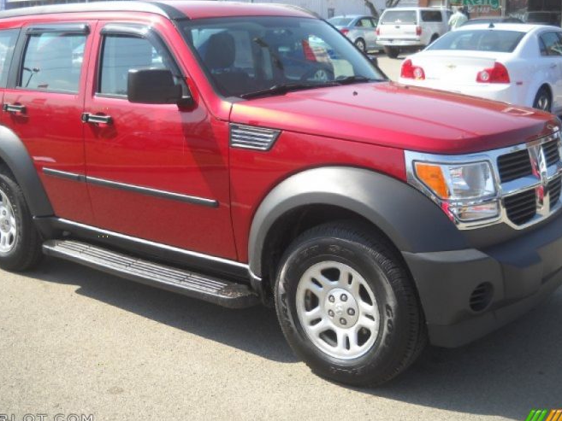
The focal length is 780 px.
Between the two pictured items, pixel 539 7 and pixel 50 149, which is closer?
pixel 50 149

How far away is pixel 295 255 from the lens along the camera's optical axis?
13.3ft

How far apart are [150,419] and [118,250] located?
173 centimetres

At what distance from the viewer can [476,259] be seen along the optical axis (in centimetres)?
360

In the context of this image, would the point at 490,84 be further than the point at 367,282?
Yes

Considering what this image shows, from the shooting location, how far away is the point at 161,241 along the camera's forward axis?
4.79m

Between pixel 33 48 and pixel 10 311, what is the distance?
1.89 metres

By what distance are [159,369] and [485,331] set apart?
1.76 meters

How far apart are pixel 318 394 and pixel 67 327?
183cm

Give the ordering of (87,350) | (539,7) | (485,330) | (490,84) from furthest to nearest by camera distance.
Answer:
(539,7)
(490,84)
(87,350)
(485,330)

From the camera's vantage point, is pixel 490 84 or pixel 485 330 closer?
pixel 485 330

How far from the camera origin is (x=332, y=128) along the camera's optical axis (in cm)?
391

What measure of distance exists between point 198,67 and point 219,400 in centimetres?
189

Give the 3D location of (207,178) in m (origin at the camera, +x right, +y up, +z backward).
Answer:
(-0.42, 0.18, -4.40)

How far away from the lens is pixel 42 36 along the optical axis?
18.1 ft

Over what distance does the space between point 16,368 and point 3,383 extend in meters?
0.19

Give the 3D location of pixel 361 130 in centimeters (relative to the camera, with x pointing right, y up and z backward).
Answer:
(40, 40, -384)

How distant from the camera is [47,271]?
6.11m

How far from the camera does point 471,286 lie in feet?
11.8

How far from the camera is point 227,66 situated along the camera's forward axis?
4653 millimetres

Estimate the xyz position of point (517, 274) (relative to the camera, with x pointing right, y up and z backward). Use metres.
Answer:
(1.12, -0.30, -3.73)

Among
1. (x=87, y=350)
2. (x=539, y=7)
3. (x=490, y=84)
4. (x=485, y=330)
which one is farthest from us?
(x=539, y=7)

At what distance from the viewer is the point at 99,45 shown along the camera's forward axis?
5054 millimetres
